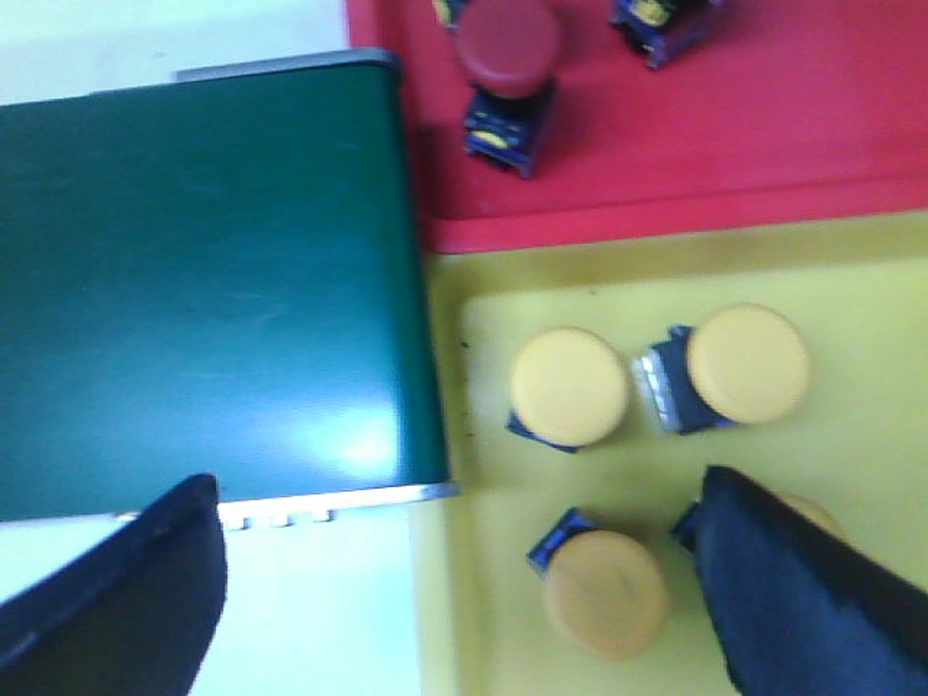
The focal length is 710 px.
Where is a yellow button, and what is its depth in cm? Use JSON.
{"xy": [569, 383], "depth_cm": 22.8}
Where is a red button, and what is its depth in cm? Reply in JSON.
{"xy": [508, 39], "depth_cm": 25.0}
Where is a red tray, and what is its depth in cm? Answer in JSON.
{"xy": [790, 116], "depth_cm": 32.1}
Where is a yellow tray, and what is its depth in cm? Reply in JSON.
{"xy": [848, 279], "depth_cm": 30.8}
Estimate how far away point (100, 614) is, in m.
0.077
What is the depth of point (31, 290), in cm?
24.7
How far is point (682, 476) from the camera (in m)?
0.297
